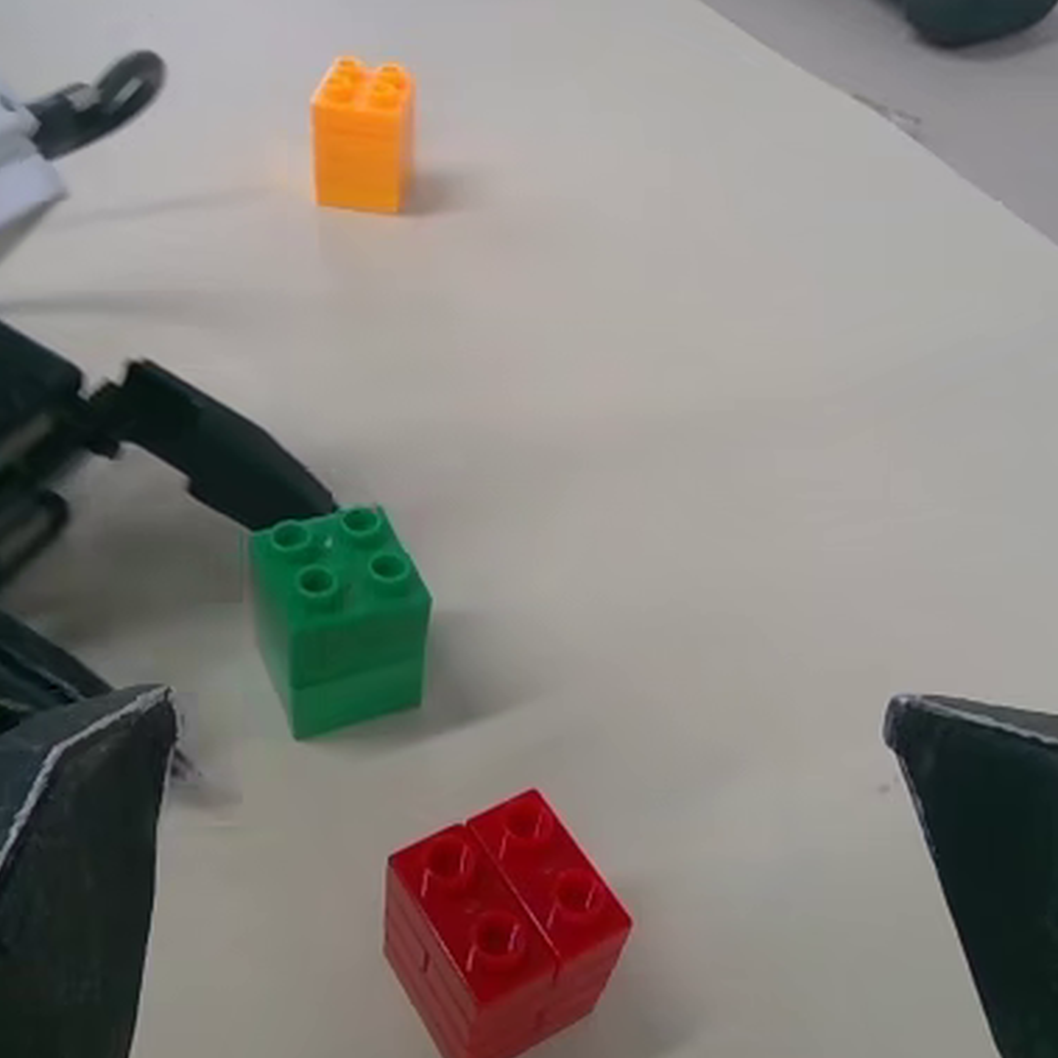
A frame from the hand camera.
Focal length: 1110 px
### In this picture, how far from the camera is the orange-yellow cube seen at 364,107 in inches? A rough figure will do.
The orange-yellow cube seen at 364,107 appears at a camera distance of 14 inches.

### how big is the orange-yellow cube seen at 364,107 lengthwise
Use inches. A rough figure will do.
Taking its longest dimension, the orange-yellow cube seen at 364,107 measures about 2 inches.

